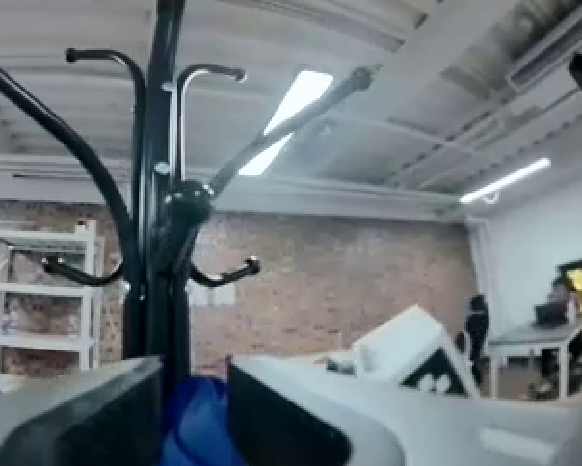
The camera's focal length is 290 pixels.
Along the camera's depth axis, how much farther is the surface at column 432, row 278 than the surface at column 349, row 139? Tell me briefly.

1.54 m.

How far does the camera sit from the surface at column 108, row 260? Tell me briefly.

Maybe 2.22 m.

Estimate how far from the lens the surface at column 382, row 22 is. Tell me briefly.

1.64 m or so.

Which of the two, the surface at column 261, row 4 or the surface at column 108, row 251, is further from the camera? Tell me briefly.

The surface at column 108, row 251, it's more distant.

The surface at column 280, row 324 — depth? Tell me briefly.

That's 2.90 m.

